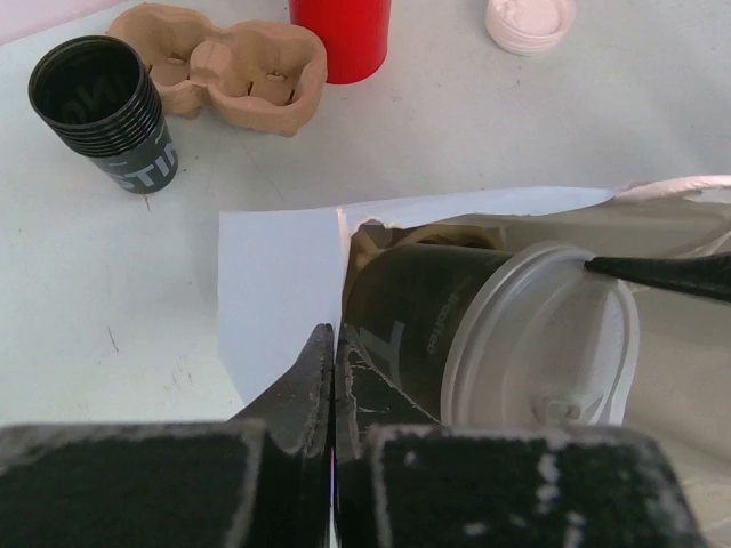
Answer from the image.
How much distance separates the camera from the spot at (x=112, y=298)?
45 centimetres
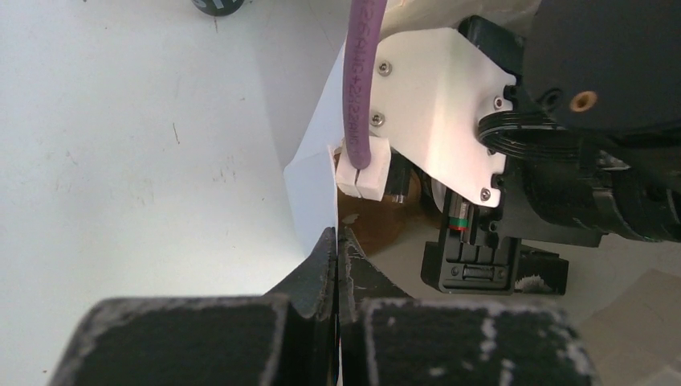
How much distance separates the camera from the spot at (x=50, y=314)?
36 centimetres
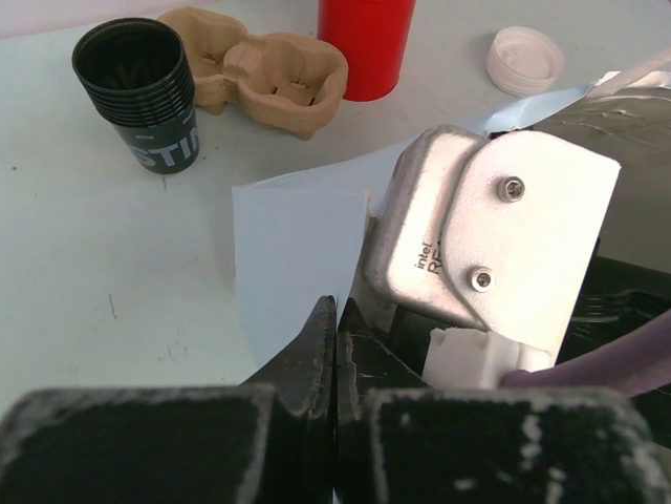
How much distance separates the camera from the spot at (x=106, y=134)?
50 centimetres
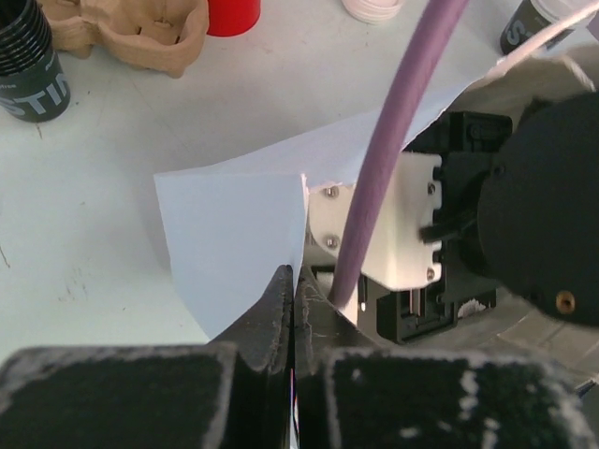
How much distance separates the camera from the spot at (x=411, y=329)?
21 centimetres
